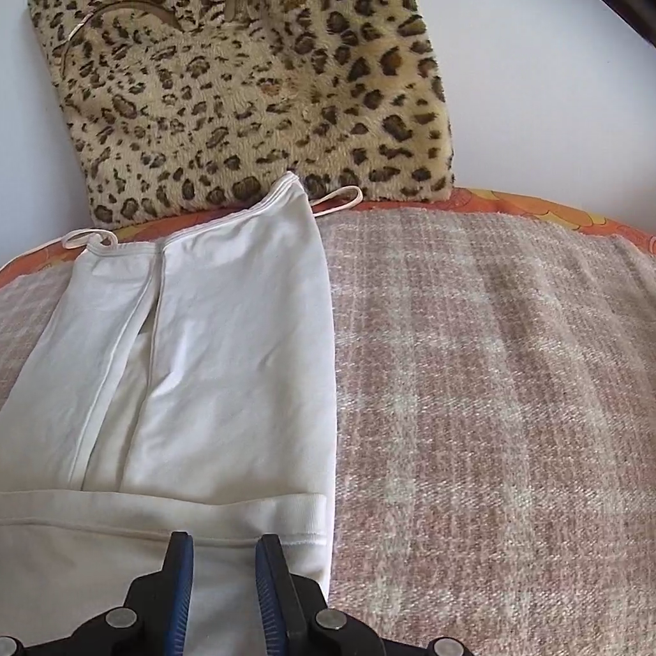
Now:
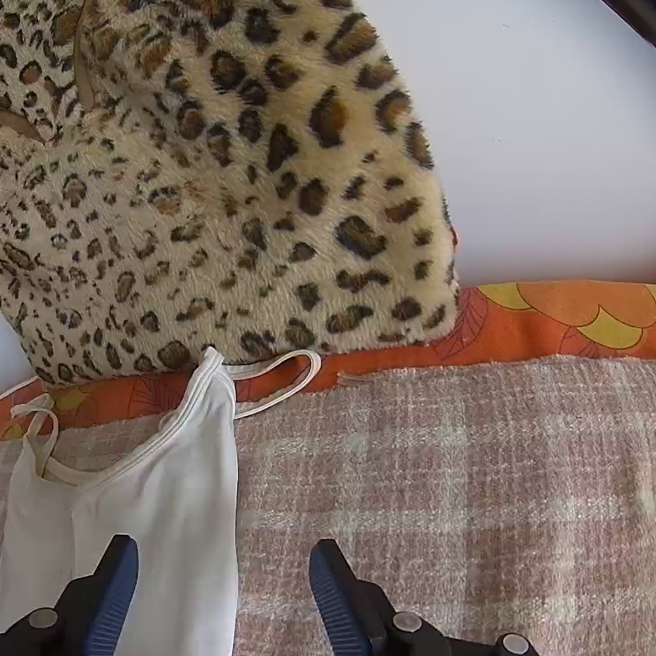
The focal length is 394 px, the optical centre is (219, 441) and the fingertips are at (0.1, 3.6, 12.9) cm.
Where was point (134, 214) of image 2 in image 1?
[243, 90]
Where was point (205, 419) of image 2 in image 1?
[289, 201]
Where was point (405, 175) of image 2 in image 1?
[429, 100]
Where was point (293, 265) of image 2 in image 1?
[352, 136]
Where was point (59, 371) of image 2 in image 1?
[123, 207]
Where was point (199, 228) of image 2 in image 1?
[289, 107]
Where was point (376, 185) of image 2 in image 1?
[411, 101]
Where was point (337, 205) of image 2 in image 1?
[387, 106]
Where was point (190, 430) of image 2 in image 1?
[276, 206]
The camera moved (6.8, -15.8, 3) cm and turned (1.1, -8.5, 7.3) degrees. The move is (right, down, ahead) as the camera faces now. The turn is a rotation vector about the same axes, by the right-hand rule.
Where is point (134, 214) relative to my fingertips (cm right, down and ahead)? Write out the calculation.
Match in image 1: (243, 90)
Lens distortion: large, but it mostly cancels out here
Corrected for the turn = (243, 90) rotated by (-1.1, 8.5, -7.3) degrees = (257, 95)
Disparity in x = 257 − 134 = 123 px
Pixels from centre = 257 − 219 = 38 px
Depth = (focal length × move right − pixels from centre × move ahead) ÷ disparity = (394 × 6.8 − 38 × 3) ÷ 123 = (2679.2 − 114) ÷ 123 = 2565.2 ÷ 123 = 20.9 cm
Right of the camera ≈ -5.2 cm
Down from the camera ≈ -13.9 cm
Offset = (right, down, depth) − fingertips = (-5.2, -13.9, 20.9) − (0.1, 3.6, 12.9) = (-5.3, -17.5, 8.0) cm
Between the fingers? no
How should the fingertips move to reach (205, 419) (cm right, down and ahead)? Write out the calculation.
Match in image 1: (289, 201)
Lens distortion: too large to triangulate
Depth by eye ≈ 19.7 cm
Right of the camera = (x − centre x) × depth ÷ focal length = (205 − 219) × 19.7 ÷ 394 = -0.7 cm
Down from the camera = (y − centre y) × depth ÷ focal length = (419 − 441) × 19.7 ÷ 394 = -1.1 cm
Offset = (right, down, depth) − fingertips = (-0.7, -1.1, 19.7) − (0.1, 3.6, 12.9) = (-0.8, -4.7, 6.8) cm
Between the fingers? no
